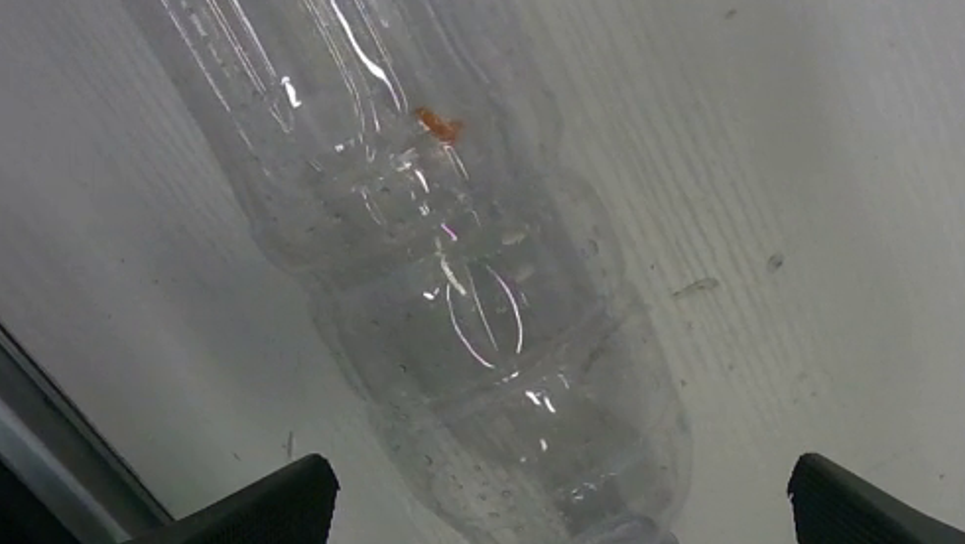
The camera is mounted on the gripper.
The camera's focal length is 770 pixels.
Question: Suppose you drive the end effector forward by 0.2 m. Would you still come up short of the bottle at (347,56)?
Answer: No

Question: Compared with the jaws, is the bottle on the left or the right? Reply in plain English.
Answer: Left, that's it.

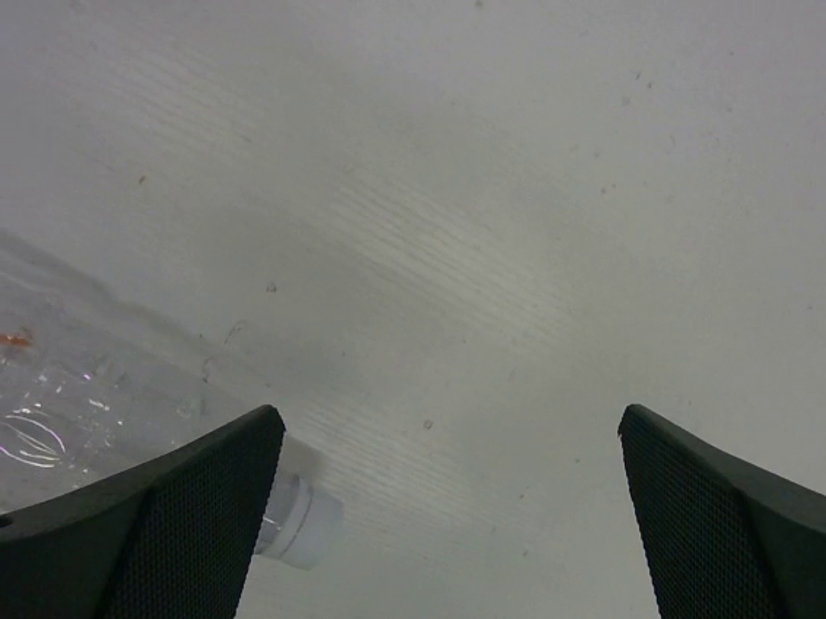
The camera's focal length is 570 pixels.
Question: Suppose you drive the end effector forward by 0.023 m. Would you still come up short of the bottle at (101,390)?
Answer: Yes

Question: Compared with the jaws, is the bottle at (101,390) on the left or the right? Reply in plain English.
Answer: Left, that's it.

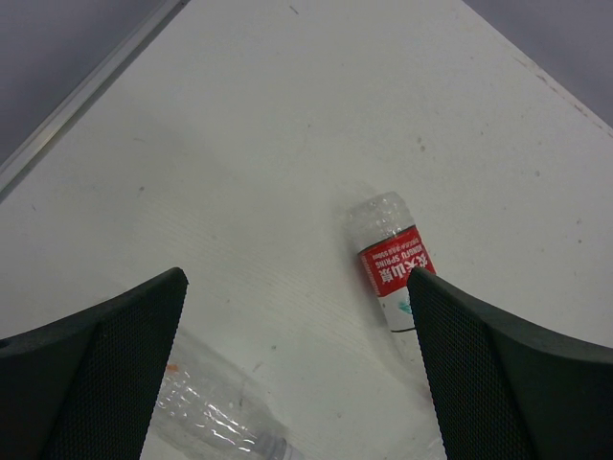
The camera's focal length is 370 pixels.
Question: Suppose you drive the end effector forward by 0.097 m. Would you still come up short of the bottle at (384,234)?
Answer: Yes

Question: Compared with the jaws, is the bottle at (384,234) on the left or the right? Reply in plain English.
Answer: Right, that's it.

